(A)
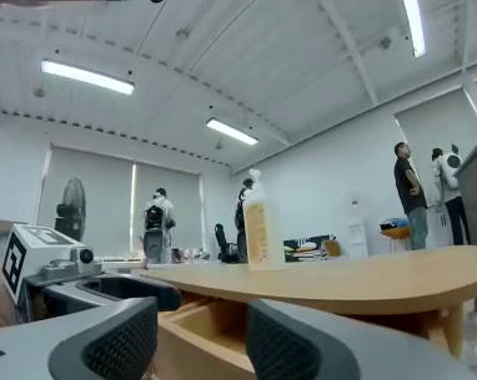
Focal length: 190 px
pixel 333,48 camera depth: 2.2 metres
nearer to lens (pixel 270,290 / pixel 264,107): pixel 270,290
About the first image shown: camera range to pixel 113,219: 3.1 metres
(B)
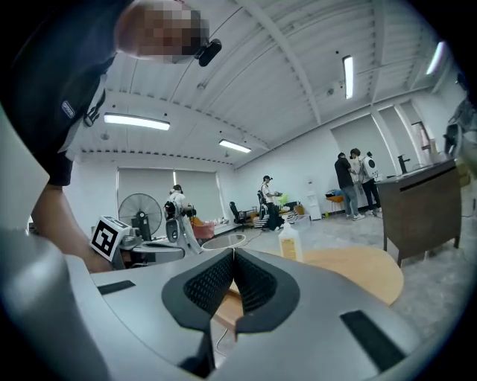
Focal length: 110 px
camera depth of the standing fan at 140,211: 1.6 metres
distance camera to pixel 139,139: 2.1 metres
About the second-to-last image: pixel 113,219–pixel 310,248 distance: 3.7 metres
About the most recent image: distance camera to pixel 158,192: 3.0 metres
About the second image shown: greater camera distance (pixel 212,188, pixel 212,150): pixel 212,188
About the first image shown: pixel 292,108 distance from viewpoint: 3.3 metres
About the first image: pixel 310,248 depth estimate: 3.2 metres
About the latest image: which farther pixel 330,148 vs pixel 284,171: pixel 284,171
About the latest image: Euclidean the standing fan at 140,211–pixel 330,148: 4.8 metres
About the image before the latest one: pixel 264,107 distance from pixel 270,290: 3.4 metres
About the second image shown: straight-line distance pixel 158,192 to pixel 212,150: 2.1 metres
